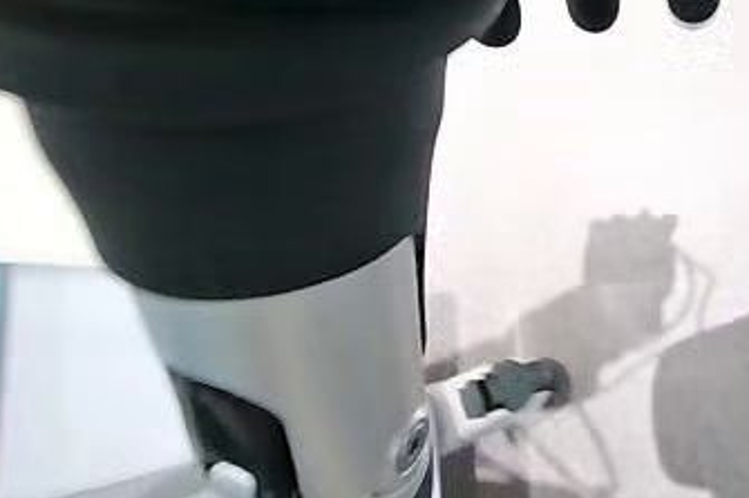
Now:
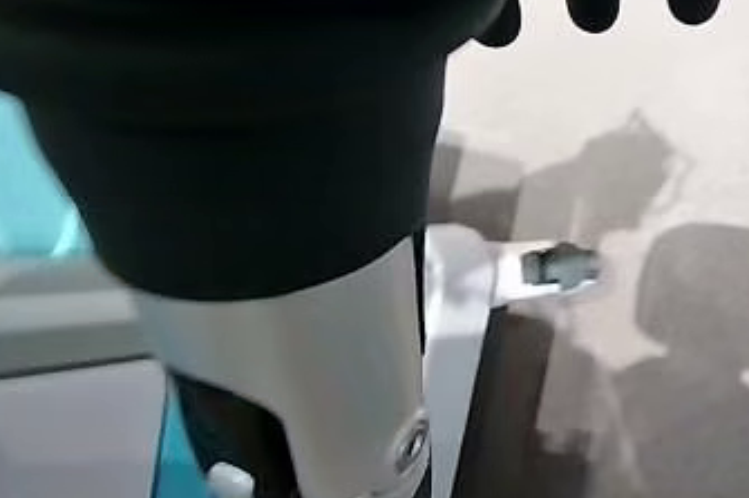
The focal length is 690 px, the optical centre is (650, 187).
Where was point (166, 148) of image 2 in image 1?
on the gripper
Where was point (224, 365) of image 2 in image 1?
on the gripper
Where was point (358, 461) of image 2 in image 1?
on the gripper
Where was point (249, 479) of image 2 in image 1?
on the gripper
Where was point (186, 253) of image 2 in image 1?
on the gripper
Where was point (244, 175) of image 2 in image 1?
on the gripper
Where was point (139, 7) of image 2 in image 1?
on the gripper
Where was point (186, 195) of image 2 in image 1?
on the gripper
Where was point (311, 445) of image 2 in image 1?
on the gripper
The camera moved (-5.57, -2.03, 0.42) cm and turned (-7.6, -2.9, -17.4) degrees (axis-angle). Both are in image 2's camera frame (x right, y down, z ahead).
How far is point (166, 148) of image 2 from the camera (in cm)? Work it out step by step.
Match in image 1: it moves with the camera, so can't triangulate
Depth ≈ 4.3 cm
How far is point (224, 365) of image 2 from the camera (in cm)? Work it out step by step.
Match in image 1: it moves with the camera, so can't triangulate
Depth ≈ 5.3 cm
